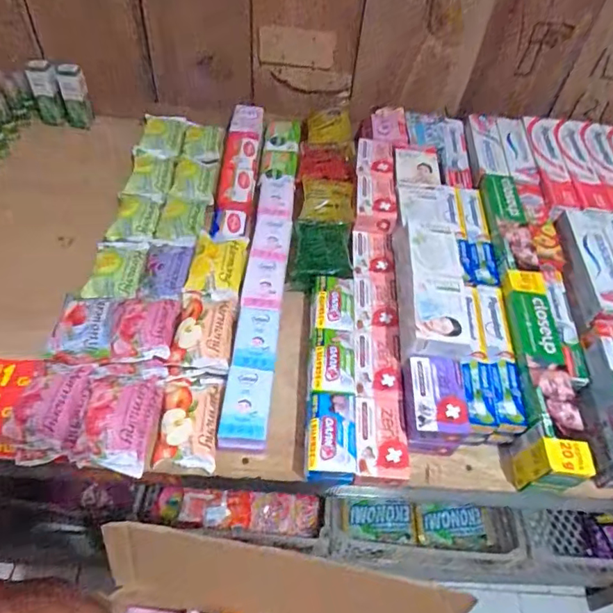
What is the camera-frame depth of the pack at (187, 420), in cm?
54.1
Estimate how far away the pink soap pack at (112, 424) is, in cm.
51.8
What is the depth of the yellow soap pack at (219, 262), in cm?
64.6
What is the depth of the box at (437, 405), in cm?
54.5
